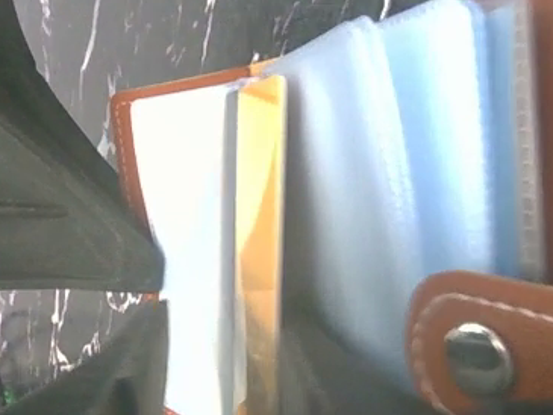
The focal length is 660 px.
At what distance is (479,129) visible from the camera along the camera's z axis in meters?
0.090

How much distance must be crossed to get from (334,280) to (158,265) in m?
0.080

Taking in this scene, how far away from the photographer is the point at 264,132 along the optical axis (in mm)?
124

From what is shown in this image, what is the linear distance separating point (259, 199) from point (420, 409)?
0.188ft

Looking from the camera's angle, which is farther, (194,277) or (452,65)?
(194,277)

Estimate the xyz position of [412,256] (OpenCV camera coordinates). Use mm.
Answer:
(20, 8, 101)

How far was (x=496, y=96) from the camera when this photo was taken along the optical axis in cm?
9.0

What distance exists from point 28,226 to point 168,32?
0.079 metres

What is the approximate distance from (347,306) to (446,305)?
0.030m

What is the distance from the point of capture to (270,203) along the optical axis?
124mm

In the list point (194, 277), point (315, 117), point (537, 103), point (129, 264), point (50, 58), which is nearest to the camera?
point (537, 103)

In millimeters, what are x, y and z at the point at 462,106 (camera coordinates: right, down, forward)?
(25, -14, 92)

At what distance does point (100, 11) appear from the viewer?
275 millimetres

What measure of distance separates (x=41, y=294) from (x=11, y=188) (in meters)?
0.190

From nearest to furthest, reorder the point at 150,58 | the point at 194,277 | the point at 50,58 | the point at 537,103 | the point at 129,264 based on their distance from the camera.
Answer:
the point at 537,103 < the point at 194,277 < the point at 129,264 < the point at 150,58 < the point at 50,58

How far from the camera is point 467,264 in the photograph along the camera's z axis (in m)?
0.095

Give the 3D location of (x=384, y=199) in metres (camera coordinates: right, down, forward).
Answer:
(0.016, -0.001, 0.104)

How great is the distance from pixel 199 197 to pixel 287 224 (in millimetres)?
45

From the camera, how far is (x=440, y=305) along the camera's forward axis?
0.087 m

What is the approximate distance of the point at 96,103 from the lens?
28.0 centimetres

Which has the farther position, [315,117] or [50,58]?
[50,58]

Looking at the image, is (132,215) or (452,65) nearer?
(452,65)

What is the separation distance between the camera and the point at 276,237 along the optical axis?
12.4cm
